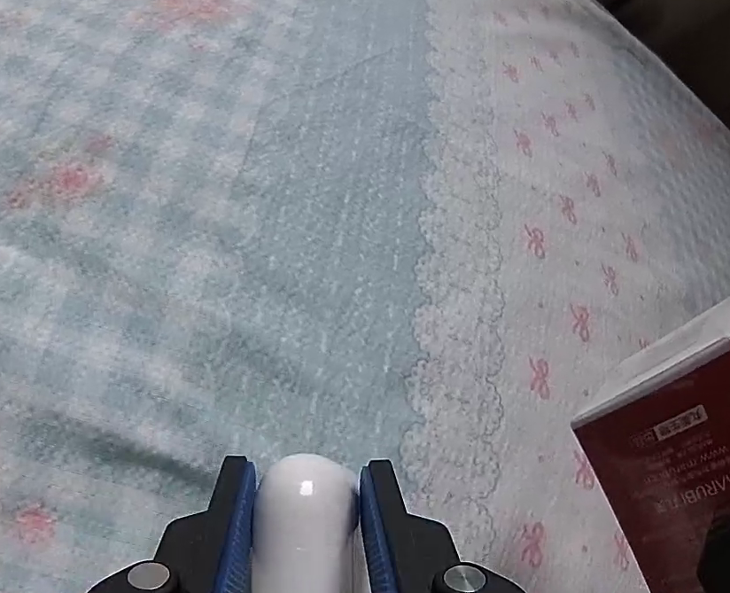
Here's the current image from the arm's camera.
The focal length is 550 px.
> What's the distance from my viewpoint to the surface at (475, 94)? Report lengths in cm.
around 25.6 cm
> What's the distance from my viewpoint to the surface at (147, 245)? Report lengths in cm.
around 14.4 cm
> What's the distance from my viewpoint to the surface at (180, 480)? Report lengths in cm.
around 12.2 cm
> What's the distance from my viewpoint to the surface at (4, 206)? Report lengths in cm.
around 12.6 cm
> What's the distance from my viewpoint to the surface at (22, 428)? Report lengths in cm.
around 10.8 cm
